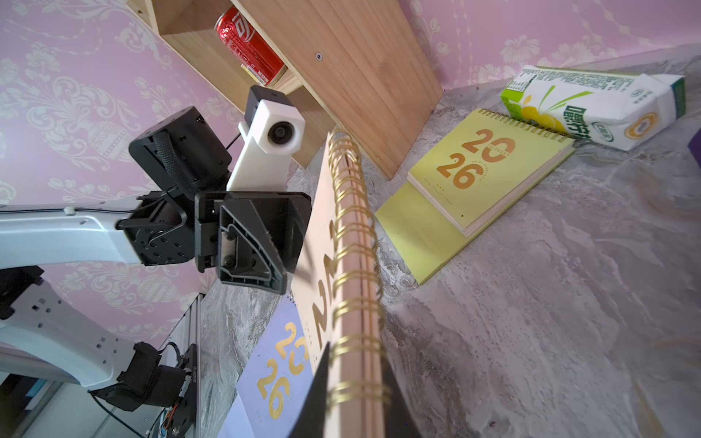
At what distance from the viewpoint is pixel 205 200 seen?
0.198 metres

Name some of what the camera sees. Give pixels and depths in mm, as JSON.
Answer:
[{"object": "green-white carton", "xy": [598, 107], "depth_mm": 215}, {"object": "lilac calendar", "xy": [274, 379], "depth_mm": 295}]

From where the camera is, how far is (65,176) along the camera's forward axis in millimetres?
579

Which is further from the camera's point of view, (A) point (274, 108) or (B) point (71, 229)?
(B) point (71, 229)

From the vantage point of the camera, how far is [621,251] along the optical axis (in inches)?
7.56

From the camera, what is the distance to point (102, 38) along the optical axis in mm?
555

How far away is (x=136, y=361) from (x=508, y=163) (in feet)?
2.217

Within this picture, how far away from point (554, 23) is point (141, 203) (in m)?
0.543

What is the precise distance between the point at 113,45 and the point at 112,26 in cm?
3.7

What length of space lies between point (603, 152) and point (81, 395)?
49.49 inches

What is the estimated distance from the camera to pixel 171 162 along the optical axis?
0.230 metres

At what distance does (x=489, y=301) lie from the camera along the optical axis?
23.5cm

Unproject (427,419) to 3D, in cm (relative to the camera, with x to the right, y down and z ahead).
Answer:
(6.9, 16.9, 21.8)

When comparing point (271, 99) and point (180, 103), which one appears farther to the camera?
point (180, 103)

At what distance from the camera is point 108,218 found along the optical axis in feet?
0.867

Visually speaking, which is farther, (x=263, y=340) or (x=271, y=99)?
(x=263, y=340)

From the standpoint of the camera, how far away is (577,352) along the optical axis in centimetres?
18.0

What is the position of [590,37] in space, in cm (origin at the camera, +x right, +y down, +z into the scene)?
(28.9, -19.9, 29.5)
